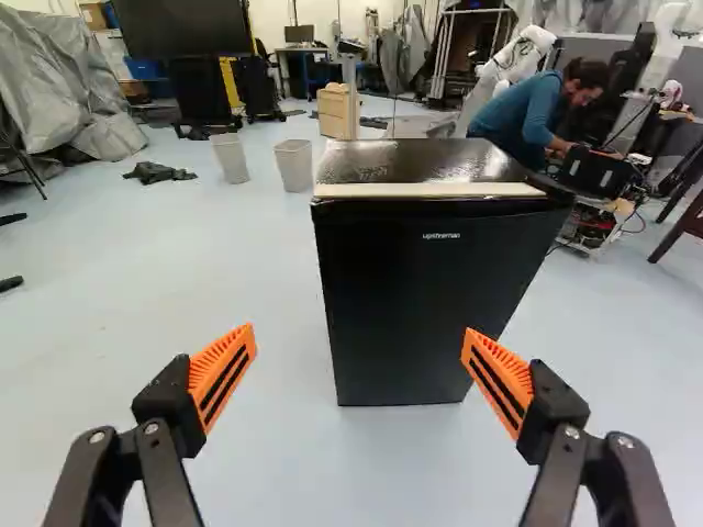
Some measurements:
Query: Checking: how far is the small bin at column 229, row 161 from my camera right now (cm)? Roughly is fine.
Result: about 229 cm
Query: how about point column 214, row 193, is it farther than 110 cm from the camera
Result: yes
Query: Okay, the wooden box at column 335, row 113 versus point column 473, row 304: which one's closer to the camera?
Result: point column 473, row 304
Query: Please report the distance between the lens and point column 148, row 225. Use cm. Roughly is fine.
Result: about 188 cm
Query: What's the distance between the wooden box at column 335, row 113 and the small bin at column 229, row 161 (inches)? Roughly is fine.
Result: about 67 in
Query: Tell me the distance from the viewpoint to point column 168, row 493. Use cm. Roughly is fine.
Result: about 8 cm
